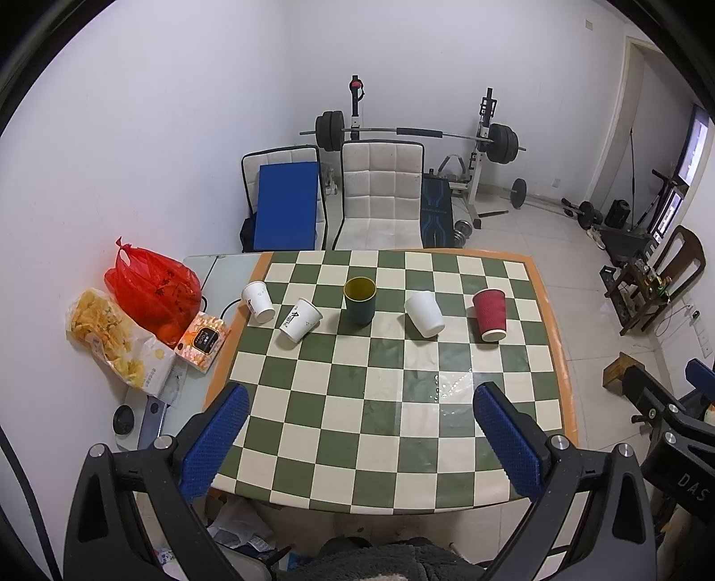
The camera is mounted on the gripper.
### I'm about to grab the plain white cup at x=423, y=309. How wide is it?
0.067 m

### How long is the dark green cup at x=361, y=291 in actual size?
0.115 m

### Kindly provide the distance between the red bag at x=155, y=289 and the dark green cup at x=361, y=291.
0.516 m

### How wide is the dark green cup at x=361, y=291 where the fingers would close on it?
0.063 m

